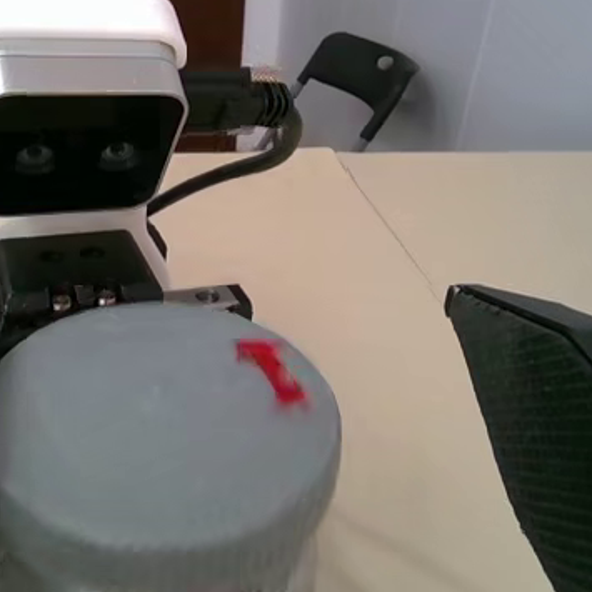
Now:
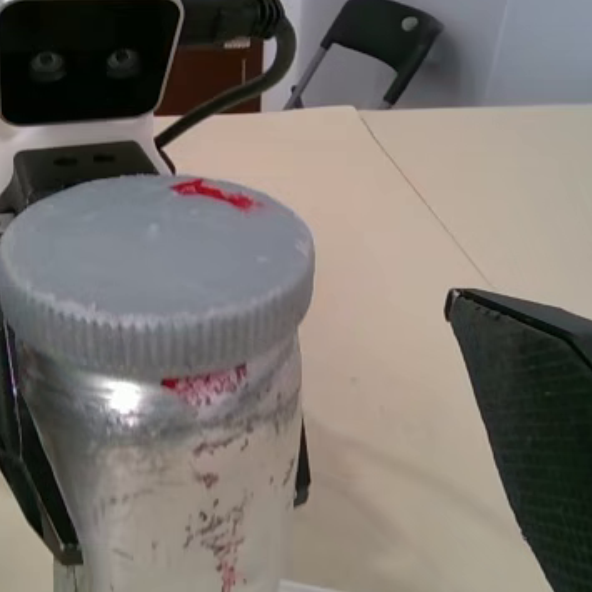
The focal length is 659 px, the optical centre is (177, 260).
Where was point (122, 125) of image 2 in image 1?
[114, 215]
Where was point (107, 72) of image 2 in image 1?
[100, 164]
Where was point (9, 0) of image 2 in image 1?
out of view
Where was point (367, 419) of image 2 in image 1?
[352, 487]
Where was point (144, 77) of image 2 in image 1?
[140, 168]
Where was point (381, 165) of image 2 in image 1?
[361, 212]
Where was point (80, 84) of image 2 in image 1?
[72, 174]
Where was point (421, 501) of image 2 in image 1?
[408, 579]
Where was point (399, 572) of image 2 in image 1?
out of view
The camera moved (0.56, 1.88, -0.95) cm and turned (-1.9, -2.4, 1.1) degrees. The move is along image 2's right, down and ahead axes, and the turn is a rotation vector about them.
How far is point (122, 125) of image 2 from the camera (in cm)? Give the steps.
Match in image 1: (114, 215)
Lens distortion: small
Corrected for the turn = (114, 215) rotated by (1.9, 2.4, -1.1) degrees = (141, 194)
Disparity in y = 194 − 125 = 69 px
Pixels from centre = 194 − 260 = -66 px
Depth = (focal length × move down − pixels from centre × move ahead) ÷ disparity = (659 × 1.88 − (-66) × (-0.95)) ÷ 69 = (1238.92 − 62.7) ÷ 69 = 1176.22 ÷ 69 = 17.0 cm
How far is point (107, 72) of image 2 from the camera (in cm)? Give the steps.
Match in image 1: (100, 164)
Lens distortion: small
Corrected for the turn = (100, 164) rotated by (1.9, 2.4, -1.1) degrees = (125, 143)
Disparity in y = 143 − 72 = 71 px
Pixels from centre = 143 − 260 = -117 px
Depth = (focal length × move down − pixels from centre × move ahead) ÷ disparity = (659 × 1.88 − (-117) × (-0.95)) ÷ 71 = (1238.92 − 111.15) ÷ 71 = 1127.77 ÷ 71 = 15.9 cm
